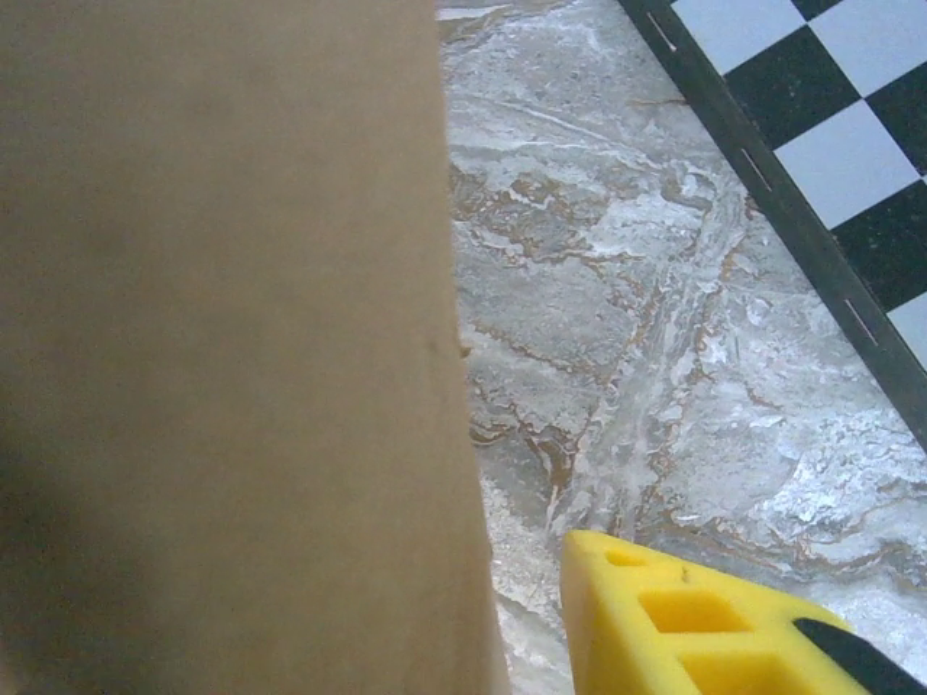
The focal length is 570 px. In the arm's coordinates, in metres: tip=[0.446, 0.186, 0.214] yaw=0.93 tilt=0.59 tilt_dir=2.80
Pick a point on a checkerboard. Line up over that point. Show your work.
Checkerboard: at (819, 78)
Going straight down, the gripper lands at: (546, 464)
Gap right in the image ≈ 0.121 m
Gap up in the image ≈ 0.160 m
Image right, in the arm's axes = (cos(yaw), sin(yaw)) = (cos(0.93), sin(0.93)) = (0.598, 0.802)
Image up, in the arm's axes = (-sin(yaw), cos(yaw)) = (-0.802, 0.598)
Move = gap right × image right + gap up × image up = 0.121 × (0.598, 0.802) + 0.160 × (-0.802, 0.598) = (-0.056, 0.193) m
New position = tip + move = (0.446, 0.186) + (-0.056, 0.193) = (0.390, 0.379) m
Distance to move = √((-0.056)² + 0.193²) = 0.201 m
Lined up before the move (within 0.02 m)? 0.201 ≥ 0.02, so no
